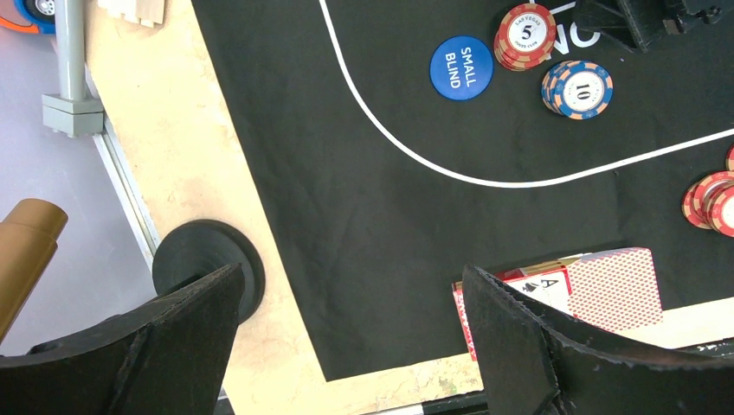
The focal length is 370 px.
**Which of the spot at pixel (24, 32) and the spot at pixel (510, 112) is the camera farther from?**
the spot at pixel (24, 32)

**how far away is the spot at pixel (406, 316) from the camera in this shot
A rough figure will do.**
338 millimetres

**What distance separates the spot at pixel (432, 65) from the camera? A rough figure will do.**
293 millimetres

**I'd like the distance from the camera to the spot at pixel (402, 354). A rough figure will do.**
345 millimetres

